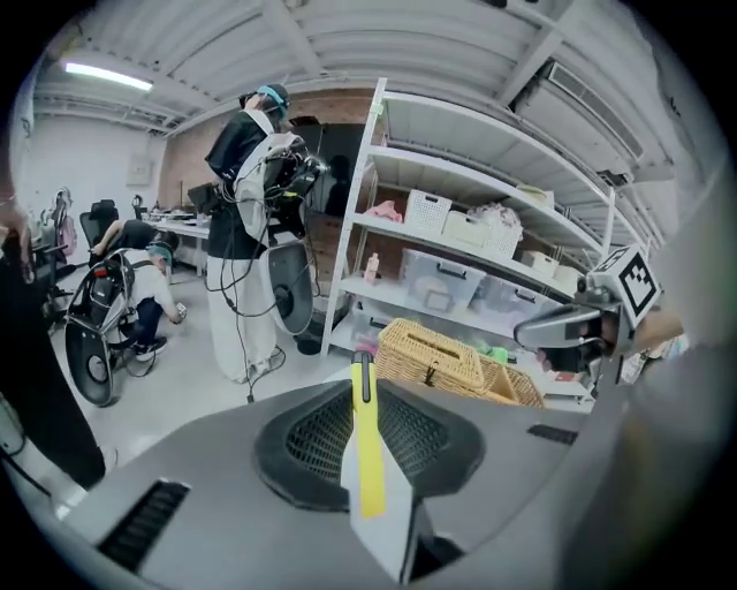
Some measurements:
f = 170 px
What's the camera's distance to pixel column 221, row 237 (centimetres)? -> The depth is 55.5 cm.
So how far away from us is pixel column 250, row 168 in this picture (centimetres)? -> I'd say 46.3 cm.
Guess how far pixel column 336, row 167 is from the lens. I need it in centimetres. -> About 104.7 cm.
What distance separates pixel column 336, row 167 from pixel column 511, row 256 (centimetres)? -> Best guess: 130.4 cm.
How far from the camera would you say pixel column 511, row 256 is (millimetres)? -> I'd estimate 882 mm.
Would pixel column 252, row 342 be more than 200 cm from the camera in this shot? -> no
